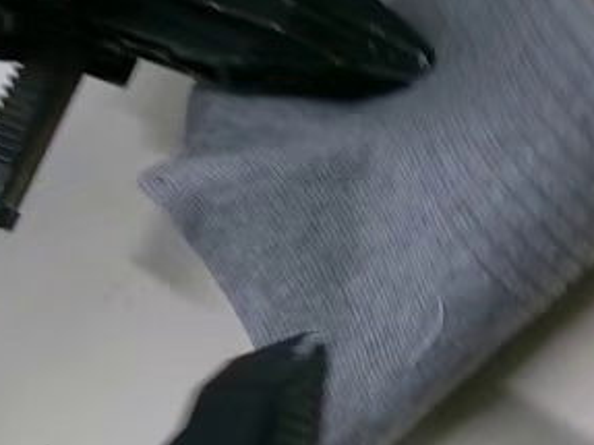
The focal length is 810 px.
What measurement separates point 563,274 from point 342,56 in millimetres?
67

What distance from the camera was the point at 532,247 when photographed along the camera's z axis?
12.1 centimetres

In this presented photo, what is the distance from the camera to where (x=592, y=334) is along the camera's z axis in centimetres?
12.9

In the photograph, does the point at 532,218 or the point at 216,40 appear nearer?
the point at 532,218

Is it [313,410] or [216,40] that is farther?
[216,40]

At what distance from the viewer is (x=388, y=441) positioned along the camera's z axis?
0.142 metres

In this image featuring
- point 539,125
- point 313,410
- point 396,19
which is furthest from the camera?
point 396,19

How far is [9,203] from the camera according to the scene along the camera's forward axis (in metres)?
0.197

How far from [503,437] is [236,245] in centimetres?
6.3

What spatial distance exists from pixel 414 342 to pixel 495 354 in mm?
16

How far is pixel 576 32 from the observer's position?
13.3 cm

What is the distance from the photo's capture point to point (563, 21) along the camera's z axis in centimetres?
13.6

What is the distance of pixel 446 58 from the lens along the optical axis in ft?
0.513

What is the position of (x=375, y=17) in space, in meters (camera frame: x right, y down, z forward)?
(0.016, -0.041, 0.165)

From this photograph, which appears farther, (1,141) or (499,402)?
(1,141)

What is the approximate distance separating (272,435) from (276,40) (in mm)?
109

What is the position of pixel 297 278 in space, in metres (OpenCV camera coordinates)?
(0.000, 0.011, 0.156)

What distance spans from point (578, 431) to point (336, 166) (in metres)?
0.068

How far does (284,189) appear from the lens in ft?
0.528

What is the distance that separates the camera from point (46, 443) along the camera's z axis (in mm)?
225

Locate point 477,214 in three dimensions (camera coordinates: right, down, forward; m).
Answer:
(0.029, -0.001, 0.128)

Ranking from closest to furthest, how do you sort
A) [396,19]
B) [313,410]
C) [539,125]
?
[313,410] → [539,125] → [396,19]

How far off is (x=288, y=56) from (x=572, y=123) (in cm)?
6.5
